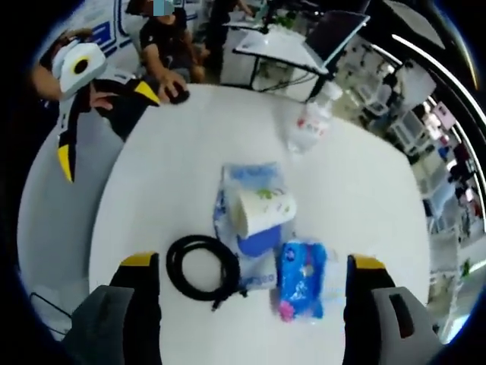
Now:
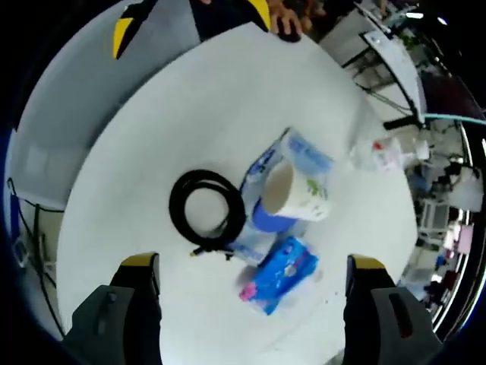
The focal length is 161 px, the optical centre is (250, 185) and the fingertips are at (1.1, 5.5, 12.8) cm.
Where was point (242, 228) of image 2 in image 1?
[237, 264]
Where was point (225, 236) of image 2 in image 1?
[229, 280]
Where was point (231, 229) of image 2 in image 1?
[231, 271]
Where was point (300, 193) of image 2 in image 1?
[255, 204]
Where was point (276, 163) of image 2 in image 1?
[229, 198]
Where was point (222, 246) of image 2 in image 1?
[233, 289]
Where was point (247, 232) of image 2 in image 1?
[246, 265]
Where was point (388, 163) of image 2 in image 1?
[318, 127]
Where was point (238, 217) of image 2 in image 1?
[231, 260]
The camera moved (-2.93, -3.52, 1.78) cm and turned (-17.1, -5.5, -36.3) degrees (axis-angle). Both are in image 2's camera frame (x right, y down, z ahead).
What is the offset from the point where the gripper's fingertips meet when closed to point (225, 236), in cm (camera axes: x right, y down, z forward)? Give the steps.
In image 1: (229, 280)
Lens distortion: too large to triangulate
Depth ≈ 21.0 cm
Right of the camera ≈ -3.5 cm
Down from the camera ≈ 7.1 cm
From the fingertips = (right, down, depth) − fingertips = (-3.5, 7.1, 21.0) − (1.1, 5.5, 12.8) = (-4.6, 1.6, 8.2) cm
If I closed now, would that point be between the fingertips? no
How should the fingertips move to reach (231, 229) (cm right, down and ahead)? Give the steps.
In image 1: (231, 271)
Lens distortion: too large to triangulate
Depth ≈ 21.2 cm
Right of the camera ≈ -2.5 cm
Down from the camera ≈ 6.0 cm
From the fingertips = (right, down, depth) − fingertips = (-2.5, 6.0, 21.2) − (1.1, 5.5, 12.8) = (-3.6, 0.5, 8.4) cm
If I closed now, would that point be between the fingertips? no
